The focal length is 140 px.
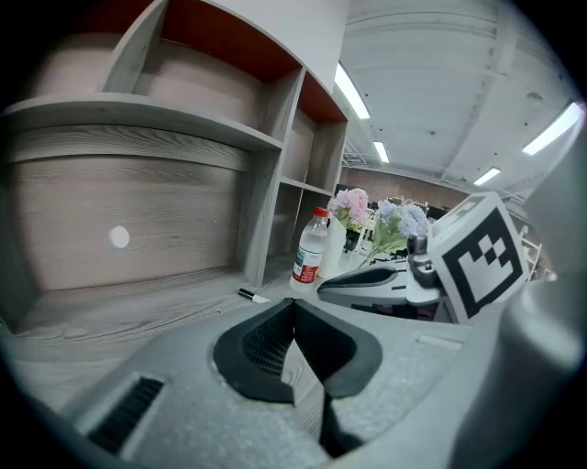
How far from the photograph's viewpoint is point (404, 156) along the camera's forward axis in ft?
10.258

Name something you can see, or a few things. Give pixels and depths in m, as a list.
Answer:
- red cap (320, 212): 0.311 m

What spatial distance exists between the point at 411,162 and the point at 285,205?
509.6 cm

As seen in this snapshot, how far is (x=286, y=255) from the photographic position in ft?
1.825

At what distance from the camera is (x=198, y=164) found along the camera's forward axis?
252mm

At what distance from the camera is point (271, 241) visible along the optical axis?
0.504 meters

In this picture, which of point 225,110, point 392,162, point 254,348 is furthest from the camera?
point 392,162

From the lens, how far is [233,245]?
39.2cm

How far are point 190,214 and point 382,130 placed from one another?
3915mm

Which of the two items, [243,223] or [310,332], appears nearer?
[310,332]

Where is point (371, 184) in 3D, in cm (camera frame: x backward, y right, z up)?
(-461.5, 292.5, 177.5)

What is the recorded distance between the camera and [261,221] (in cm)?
30.3

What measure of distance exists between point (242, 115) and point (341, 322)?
425mm

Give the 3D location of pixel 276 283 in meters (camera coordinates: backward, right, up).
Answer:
(-0.373, -0.047, -0.145)

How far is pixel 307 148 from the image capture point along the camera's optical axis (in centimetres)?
46.8

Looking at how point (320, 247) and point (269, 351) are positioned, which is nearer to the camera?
point (269, 351)

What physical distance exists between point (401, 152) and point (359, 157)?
147.8 cm

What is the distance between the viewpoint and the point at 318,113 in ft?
1.239
